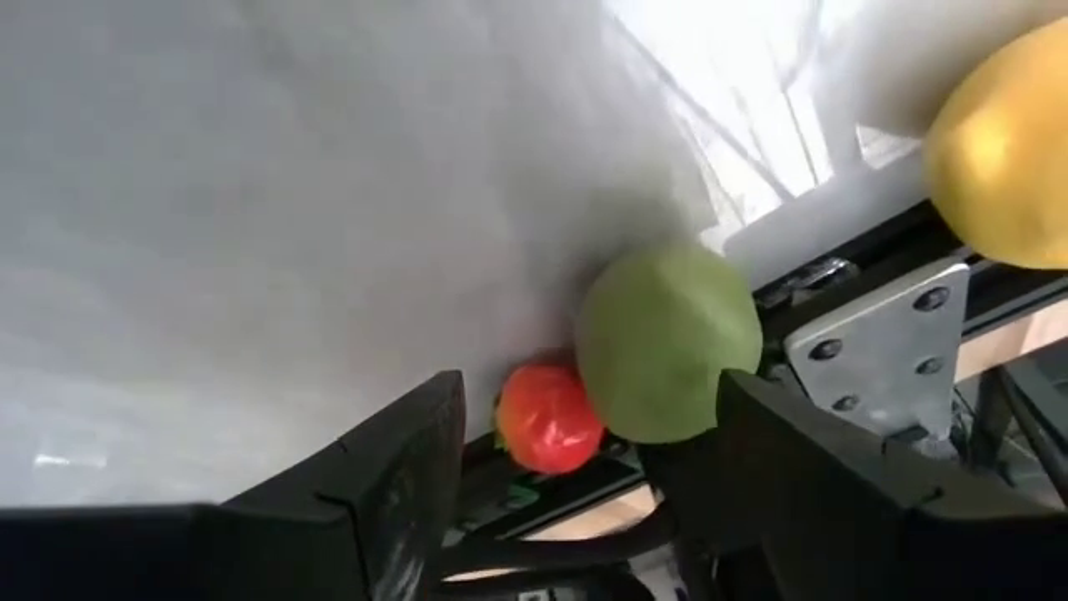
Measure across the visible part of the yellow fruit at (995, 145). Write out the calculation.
Actual span ≈ 4.0 cm
Edges: (995, 52), (995, 259)
Apparent span = 259 - 52 = 207 px
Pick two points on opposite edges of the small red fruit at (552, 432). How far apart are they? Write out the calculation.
Actual span ≈ 3.4 cm
Edges: (519, 366), (573, 472)
Apparent span = sqrt((573 - 519)^2 + (472 - 366)^2) = 119 px
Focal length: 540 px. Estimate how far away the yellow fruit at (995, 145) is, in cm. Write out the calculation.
Distance = focal length * actual span / apparent span = 540 * 4.0 / 207 = 10.4 cm
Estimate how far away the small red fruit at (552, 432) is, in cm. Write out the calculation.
Distance = focal length * actual span / apparent span = 540 * 3.4 / 119 = 15.4 cm
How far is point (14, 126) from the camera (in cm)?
8.4
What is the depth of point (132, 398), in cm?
14.0
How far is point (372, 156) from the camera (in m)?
0.10
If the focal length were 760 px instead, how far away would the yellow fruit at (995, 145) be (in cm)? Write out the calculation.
Distance = focal length * actual span / apparent span = 760 * 4.0 / 207 = 14.7 cm
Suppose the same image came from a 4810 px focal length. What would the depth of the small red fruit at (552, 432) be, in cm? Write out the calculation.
Distance = focal length * actual span / apparent span = 4810 * 3.4 / 119 = 137.4 cm
